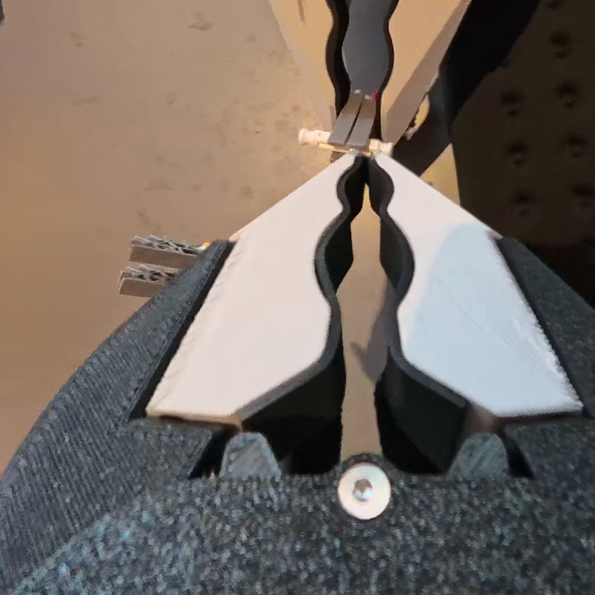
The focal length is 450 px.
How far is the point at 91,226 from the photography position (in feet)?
0.882

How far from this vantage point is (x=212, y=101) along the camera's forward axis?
0.231 metres

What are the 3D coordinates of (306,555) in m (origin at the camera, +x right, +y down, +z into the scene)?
(0.002, 0.025, 0.053)

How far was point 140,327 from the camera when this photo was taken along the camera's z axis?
8.5 centimetres

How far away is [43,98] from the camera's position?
26.4 centimetres

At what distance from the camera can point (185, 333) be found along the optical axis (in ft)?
0.269

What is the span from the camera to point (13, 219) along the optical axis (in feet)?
0.934

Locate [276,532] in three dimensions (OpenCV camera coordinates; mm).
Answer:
(-1, 24, 55)

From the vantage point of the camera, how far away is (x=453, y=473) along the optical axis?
60 mm

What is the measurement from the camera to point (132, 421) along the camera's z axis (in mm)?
72

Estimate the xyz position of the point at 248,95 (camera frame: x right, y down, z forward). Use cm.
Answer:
(-2.4, -10.6, 22.4)

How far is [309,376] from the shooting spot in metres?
0.072
